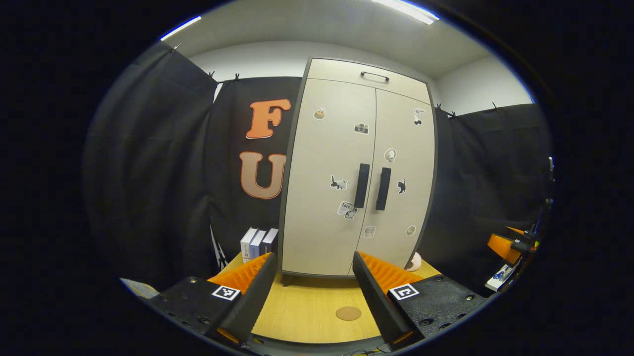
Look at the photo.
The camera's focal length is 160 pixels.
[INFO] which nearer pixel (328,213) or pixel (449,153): pixel (328,213)
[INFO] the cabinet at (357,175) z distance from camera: 47.0 cm
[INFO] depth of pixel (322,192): 47.3 cm
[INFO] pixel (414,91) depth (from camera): 45.4 cm
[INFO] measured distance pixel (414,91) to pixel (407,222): 58.6 cm
